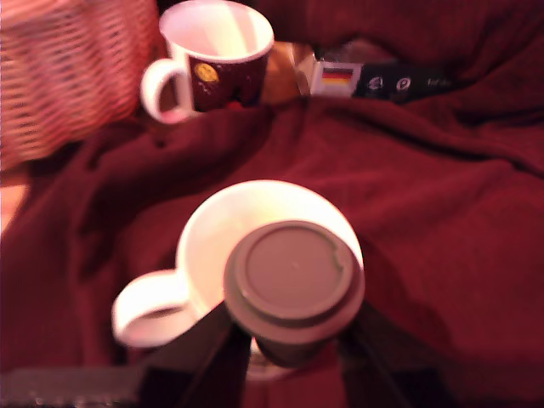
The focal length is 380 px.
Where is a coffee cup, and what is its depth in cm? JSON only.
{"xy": [219, 40], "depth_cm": 32.3}
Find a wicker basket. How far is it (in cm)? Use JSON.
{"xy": [76, 55], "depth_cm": 23.9}
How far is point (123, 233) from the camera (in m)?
0.248
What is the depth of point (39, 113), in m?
0.244
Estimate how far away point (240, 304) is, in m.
0.092
